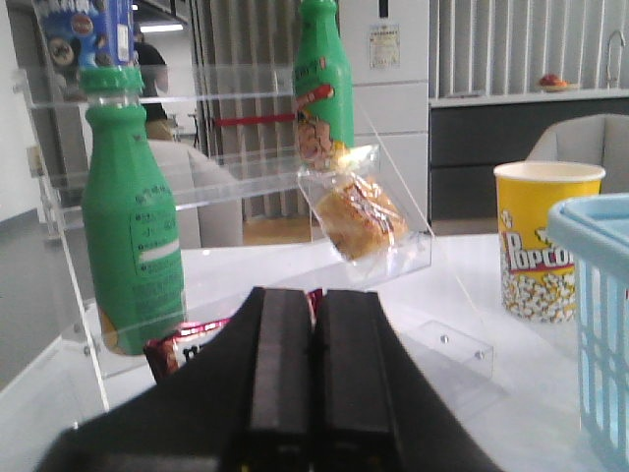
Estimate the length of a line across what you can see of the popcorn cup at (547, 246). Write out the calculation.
Physical size ≈ 20.0 cm
Endpoints: (545, 320), (550, 162)
Size in pixels = √((550 - 545)² + (320 - 162)²) = 158 px
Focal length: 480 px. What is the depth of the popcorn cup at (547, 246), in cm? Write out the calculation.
Depth = focal length × physical size / size in pixels = 480 × 20.0 / 158 = 60.8 cm
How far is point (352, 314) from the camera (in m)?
0.10
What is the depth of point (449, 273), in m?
0.76
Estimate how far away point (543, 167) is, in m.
0.62
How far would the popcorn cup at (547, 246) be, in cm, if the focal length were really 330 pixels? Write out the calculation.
Depth = focal length × physical size / size in pixels = 330 × 20.0 / 158 = 41.8 cm
